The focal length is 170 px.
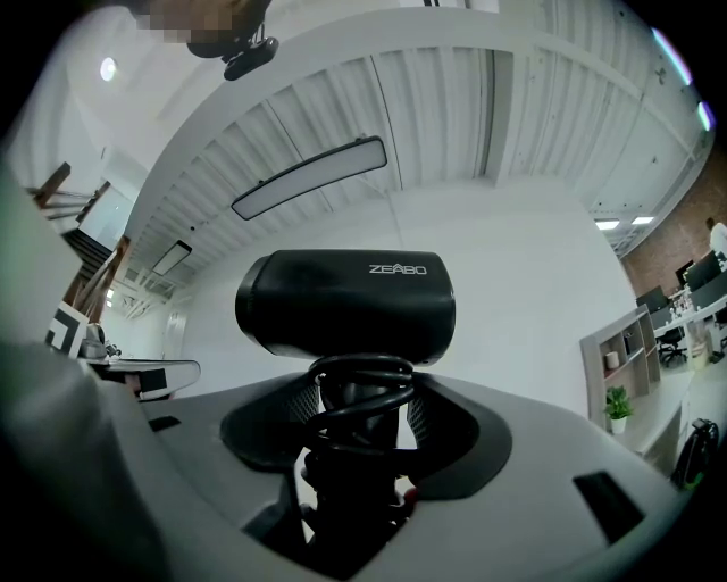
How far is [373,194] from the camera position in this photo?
1516 mm

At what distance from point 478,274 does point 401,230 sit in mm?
652

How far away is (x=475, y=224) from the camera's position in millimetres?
1116

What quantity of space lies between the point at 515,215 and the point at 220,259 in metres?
3.449

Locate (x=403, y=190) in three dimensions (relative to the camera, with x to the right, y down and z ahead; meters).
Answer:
(0.377, -0.942, 1.465)

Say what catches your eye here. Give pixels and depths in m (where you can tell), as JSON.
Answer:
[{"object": "dark cord", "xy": [362, 401]}, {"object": "black hair dryer", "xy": [345, 305], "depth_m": 0.093}]

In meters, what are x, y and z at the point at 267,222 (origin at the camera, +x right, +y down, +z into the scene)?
(-1.063, -0.747, 1.672)

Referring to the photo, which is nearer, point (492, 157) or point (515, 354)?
point (515, 354)

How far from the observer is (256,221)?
163.1 centimetres

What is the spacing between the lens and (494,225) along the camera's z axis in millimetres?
1065

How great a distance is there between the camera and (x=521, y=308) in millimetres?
813

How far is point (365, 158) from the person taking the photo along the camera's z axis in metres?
0.882

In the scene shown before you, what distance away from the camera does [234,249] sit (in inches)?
78.26

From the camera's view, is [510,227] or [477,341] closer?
[477,341]

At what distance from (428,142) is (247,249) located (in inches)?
88.12

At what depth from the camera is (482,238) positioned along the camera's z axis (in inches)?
41.68

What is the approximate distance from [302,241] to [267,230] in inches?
24.06

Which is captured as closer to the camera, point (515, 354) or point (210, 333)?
point (515, 354)
